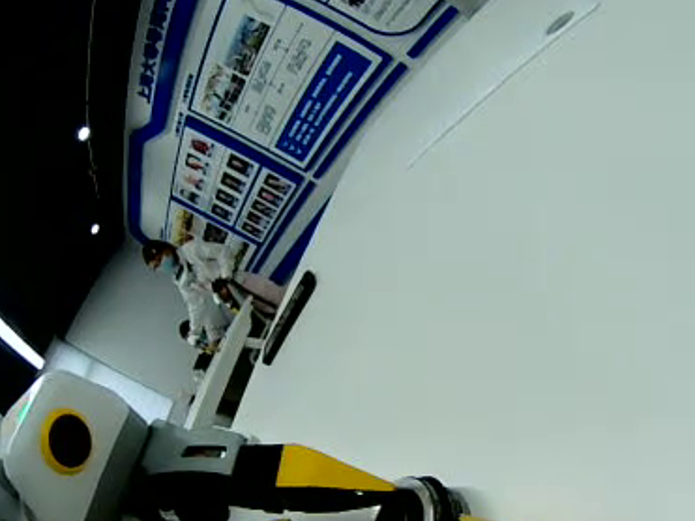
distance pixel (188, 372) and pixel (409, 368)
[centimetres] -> About 416.2 centimetres.
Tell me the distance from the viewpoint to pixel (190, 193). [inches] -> The camera is 126.4 inches from pixel (190, 193).
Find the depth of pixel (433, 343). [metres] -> I'd say 0.208 metres.
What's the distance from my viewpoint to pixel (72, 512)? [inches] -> The depth is 4.1 inches.
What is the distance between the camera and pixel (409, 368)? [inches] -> 8.5 inches or so.
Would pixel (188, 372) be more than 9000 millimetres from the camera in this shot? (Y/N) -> N
